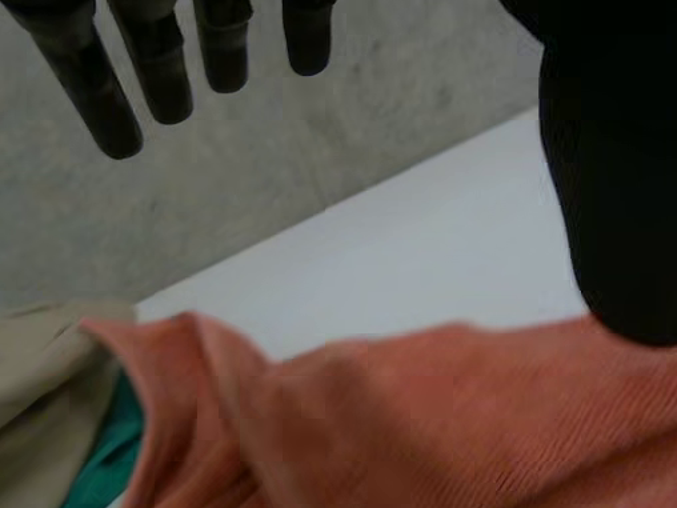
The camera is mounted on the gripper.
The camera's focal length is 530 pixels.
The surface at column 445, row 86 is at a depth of 29.3 inches.
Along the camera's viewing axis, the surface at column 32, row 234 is 22.9 inches out.
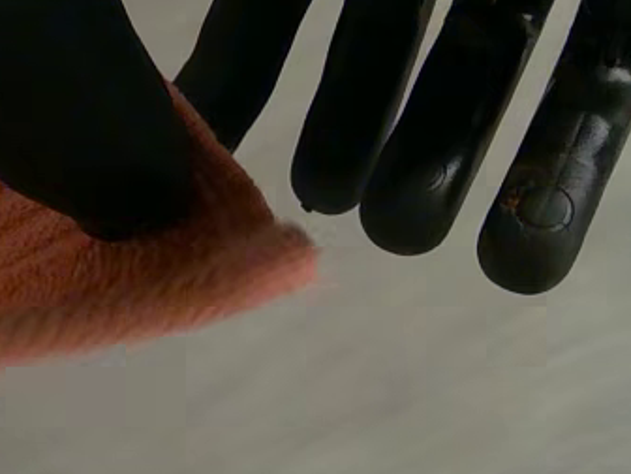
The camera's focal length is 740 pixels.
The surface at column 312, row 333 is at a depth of 20.2 inches.
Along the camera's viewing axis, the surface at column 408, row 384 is 20.4 inches out.
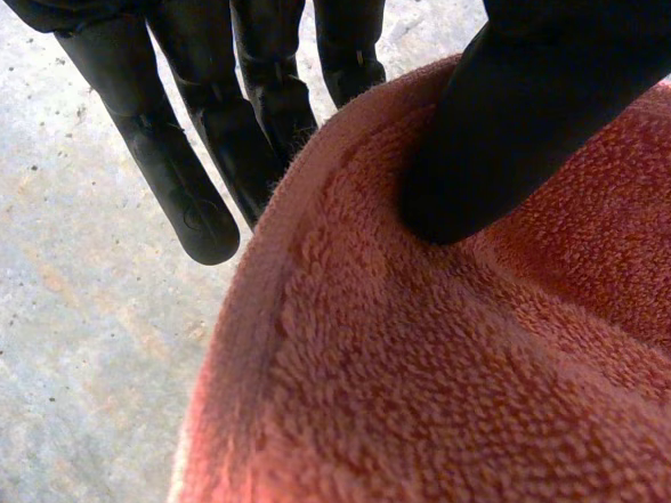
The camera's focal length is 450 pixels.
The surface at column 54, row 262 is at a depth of 24.1 inches.
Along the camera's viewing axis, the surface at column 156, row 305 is 24.3 inches out.
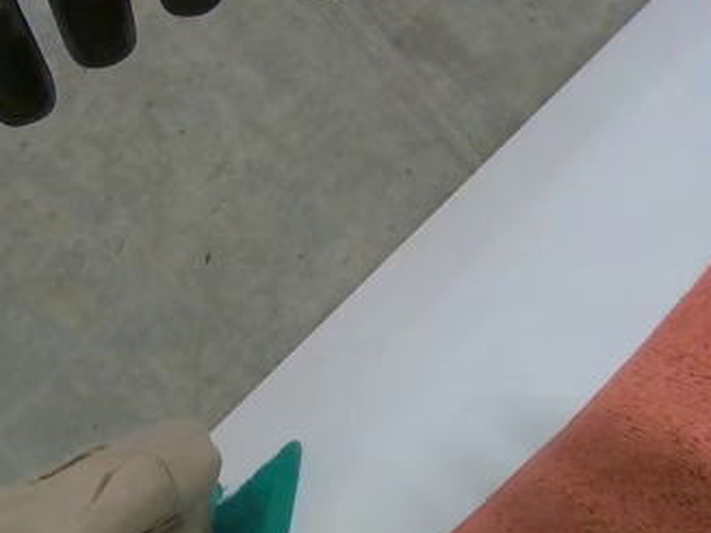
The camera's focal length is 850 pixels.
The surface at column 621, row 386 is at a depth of 11.3 inches.
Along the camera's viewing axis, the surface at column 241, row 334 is 26.4 inches out.
